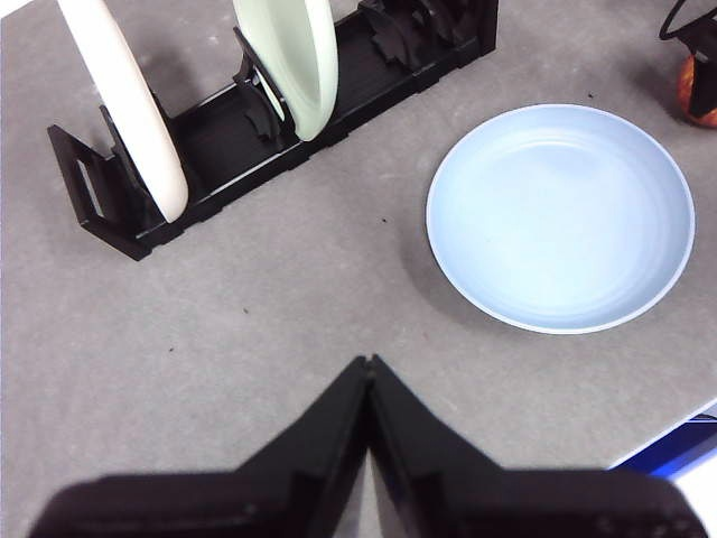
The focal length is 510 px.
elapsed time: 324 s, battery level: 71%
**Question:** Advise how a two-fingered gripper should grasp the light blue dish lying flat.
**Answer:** Pinch it by the raised rim.

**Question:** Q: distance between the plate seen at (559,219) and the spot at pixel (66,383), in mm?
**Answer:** Approx. 448 millimeters

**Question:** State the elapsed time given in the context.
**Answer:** The elapsed time is 324 s.

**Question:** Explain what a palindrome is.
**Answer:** A palindrome is a word or phrase that reads the same forwards and backwards.

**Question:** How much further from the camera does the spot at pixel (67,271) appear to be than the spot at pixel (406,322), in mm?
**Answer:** Approx. 77 millimeters

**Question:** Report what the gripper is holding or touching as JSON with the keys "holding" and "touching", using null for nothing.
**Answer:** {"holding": null, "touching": null}

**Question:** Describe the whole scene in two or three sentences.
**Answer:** A light blue dish lies flat on a grey surface, and a black rack nearby holds a cream dish and a pale green one upright. A reddish round object is partly visible at the right edge beside something black. Dark gripper fingers show at the bottom of the view.

